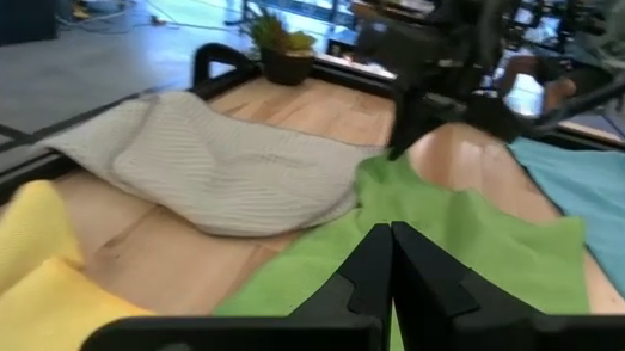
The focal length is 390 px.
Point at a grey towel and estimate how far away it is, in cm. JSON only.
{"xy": [255, 179], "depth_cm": 39.5}
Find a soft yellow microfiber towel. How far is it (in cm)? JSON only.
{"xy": [36, 306], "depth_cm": 22.6}
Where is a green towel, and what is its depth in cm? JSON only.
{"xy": [525, 256], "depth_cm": 39.3}
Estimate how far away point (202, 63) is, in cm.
64.7
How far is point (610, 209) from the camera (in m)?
0.512
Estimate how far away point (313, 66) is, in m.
0.731
